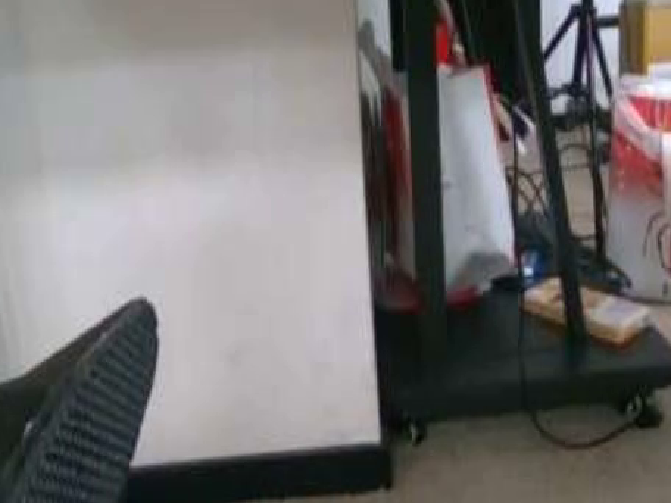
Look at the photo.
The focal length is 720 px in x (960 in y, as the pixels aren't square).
<question>Estimate the distance from the camera to the spot at pixel <236, 300>. Report lengths in centimetres.</question>
<answer>87.5</answer>
<question>What depth does the camera see the spot at pixel <480, 186> at (centimetres)?</question>
<answer>106.9</answer>
<question>Tell me the distance between the camera and the spot at pixel <592, 252>. Report lengths in centimetres.</question>
<answer>132.7</answer>
<question>closer one? the spot at pixel <403, 111> / the spot at pixel <336, 453></question>
<answer>spot at pixel <336, 453></answer>
